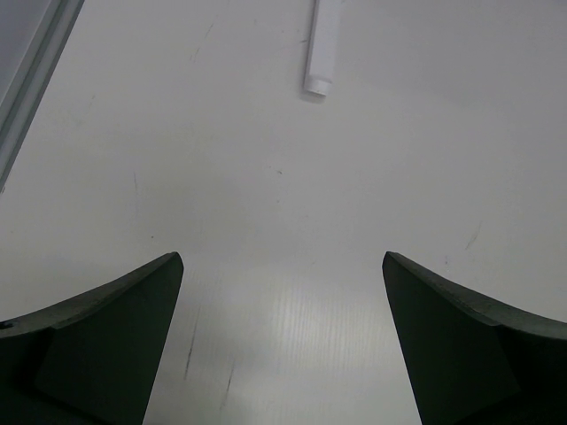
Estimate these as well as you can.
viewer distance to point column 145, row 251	34 centimetres.
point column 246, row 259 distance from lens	35 centimetres.
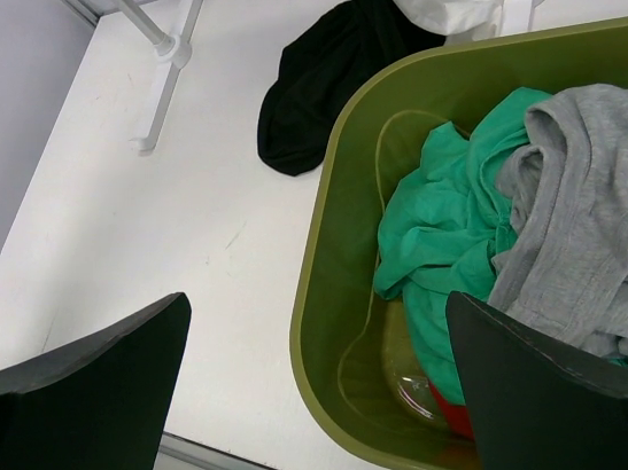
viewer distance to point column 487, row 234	29 centimetres.
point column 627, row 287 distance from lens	23 centimetres.
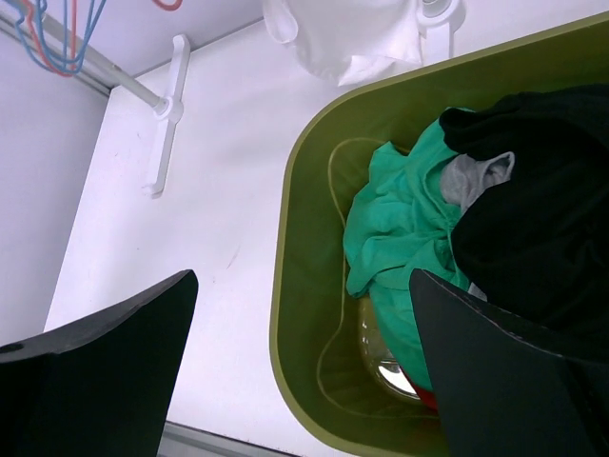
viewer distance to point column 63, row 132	89 centimetres.
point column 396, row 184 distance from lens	32 centimetres.
